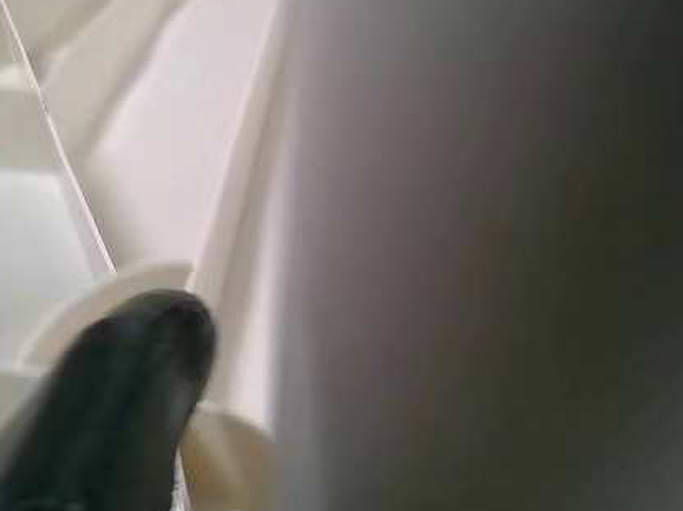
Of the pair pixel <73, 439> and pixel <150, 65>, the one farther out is pixel <150, 65>.
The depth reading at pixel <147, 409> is 7 cm.
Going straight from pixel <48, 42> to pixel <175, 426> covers 27 cm.
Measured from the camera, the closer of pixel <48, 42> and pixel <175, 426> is pixel <175, 426>.
